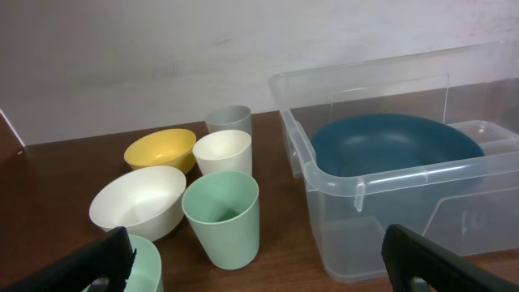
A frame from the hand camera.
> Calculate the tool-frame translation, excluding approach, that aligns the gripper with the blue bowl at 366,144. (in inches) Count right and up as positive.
(6.5, -4.2)
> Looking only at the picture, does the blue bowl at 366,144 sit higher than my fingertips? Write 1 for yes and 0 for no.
1
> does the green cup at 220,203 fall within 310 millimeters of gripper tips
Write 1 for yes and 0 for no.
1
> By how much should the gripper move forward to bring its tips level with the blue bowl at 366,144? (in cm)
30.0
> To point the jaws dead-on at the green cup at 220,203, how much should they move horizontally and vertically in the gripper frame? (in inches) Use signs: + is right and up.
(-1.7, -4.6)
